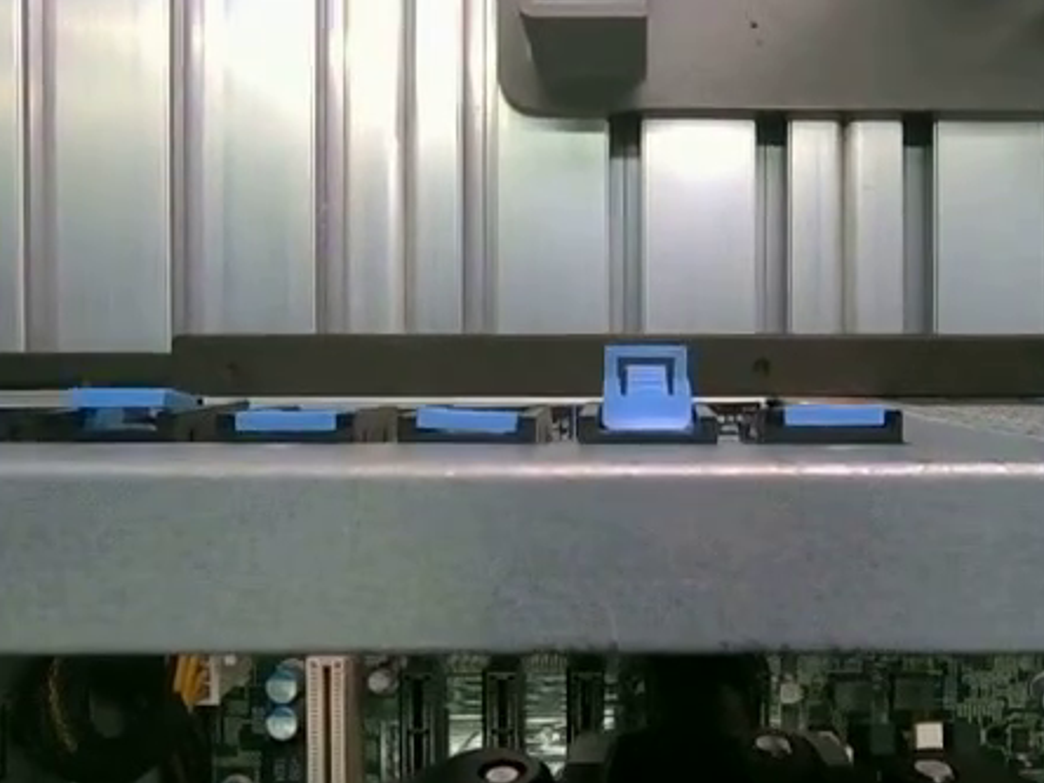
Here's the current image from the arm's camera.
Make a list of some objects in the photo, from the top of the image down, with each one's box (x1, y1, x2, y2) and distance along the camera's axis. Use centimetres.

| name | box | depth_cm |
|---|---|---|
| blue plastic latch | [600, 346, 694, 433] | 11.5 |
| blue plastic latch | [66, 388, 200, 411] | 10.4 |
| blue plastic latch | [783, 404, 889, 428] | 10.4 |
| blue plastic latch | [414, 407, 520, 435] | 10.2 |
| blue plastic latch | [233, 407, 341, 435] | 10.2 |

